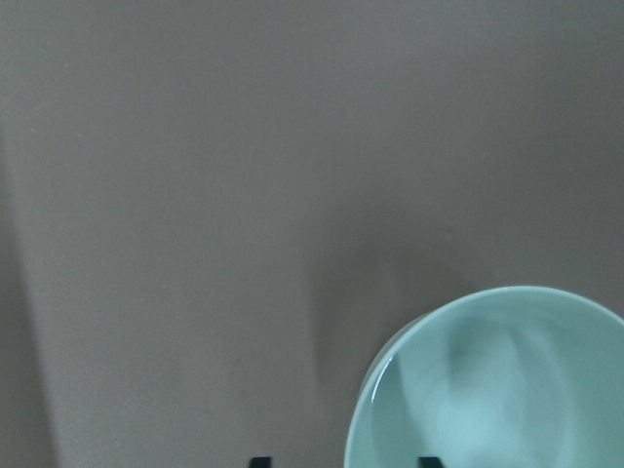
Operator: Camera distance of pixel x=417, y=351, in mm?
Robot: Depth: 190 mm.
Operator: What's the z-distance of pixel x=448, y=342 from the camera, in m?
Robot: It's roughly 0.190 m from the lens.
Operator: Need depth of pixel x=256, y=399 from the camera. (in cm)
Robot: 18.8 cm, roughly.
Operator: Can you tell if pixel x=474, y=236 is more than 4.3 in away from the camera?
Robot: Yes.
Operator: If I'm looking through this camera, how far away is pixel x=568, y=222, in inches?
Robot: 7.9 in or so.
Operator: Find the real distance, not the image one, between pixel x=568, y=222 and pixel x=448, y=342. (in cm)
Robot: About 7.7 cm, straight-line.
